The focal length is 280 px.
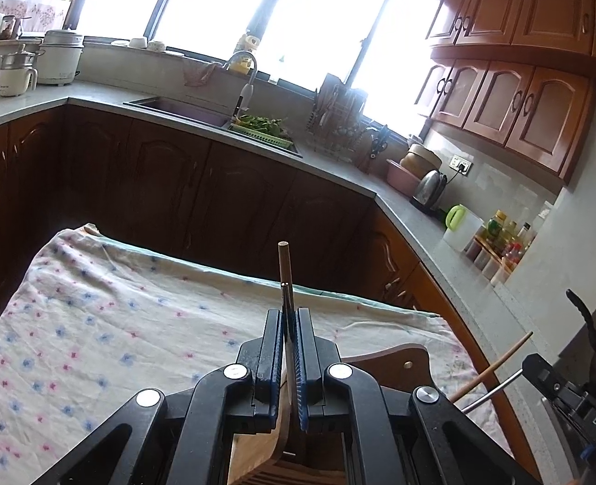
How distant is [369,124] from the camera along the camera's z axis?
1.418m

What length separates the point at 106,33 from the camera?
1152 mm

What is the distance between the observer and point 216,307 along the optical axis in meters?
0.367

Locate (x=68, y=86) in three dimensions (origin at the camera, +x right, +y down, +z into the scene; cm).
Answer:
(-115.1, -80.2, 91.7)

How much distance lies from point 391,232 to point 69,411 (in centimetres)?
102.8

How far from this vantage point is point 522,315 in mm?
674

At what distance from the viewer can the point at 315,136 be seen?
1.430m

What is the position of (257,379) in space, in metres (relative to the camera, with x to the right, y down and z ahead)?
(-0.012, 0.041, 0.077)

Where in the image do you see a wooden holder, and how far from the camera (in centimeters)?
(289, 463), 13.1 centimeters

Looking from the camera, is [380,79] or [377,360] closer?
[377,360]

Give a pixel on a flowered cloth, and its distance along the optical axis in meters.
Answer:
(92,334), 0.240 meters

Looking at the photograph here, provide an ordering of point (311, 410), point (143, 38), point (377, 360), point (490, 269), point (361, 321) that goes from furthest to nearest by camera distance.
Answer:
point (143, 38) → point (490, 269) → point (361, 321) → point (377, 360) → point (311, 410)

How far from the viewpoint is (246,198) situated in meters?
1.143

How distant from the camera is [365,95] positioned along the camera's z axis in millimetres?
1388

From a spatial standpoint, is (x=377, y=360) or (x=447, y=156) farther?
(x=447, y=156)

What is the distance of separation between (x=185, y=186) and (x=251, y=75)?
2.300 feet

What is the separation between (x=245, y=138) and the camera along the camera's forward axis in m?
1.058

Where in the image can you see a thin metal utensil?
(286, 297)

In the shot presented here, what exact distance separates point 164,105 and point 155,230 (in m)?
0.675

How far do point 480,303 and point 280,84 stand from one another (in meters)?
1.465
